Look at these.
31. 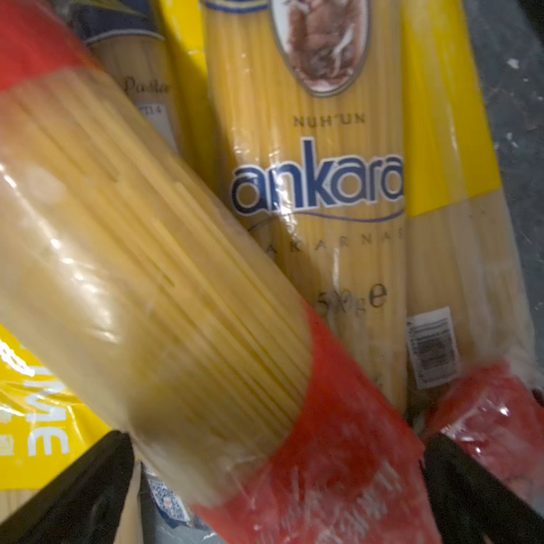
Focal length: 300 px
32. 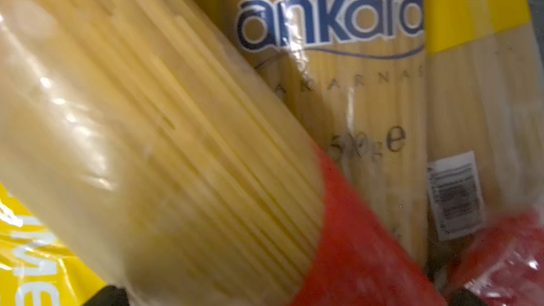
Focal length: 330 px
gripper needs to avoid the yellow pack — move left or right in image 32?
right
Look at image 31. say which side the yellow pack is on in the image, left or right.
left
